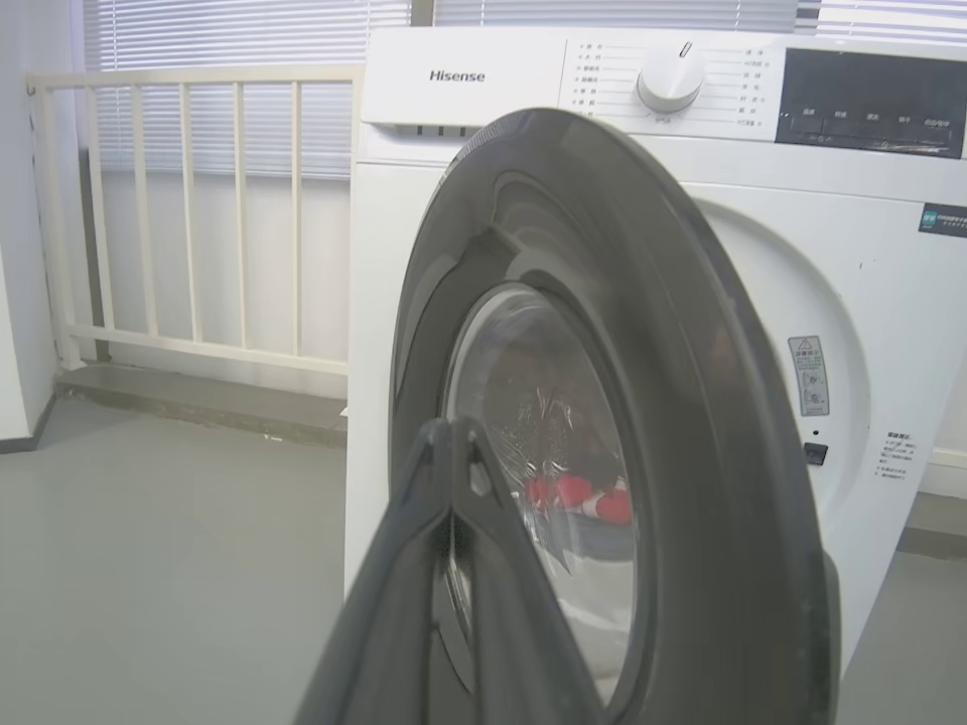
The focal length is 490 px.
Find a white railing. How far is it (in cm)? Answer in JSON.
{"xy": [261, 74], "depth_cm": 141.9}
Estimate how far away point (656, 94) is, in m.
0.42
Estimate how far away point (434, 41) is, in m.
0.47
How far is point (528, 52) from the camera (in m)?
0.46
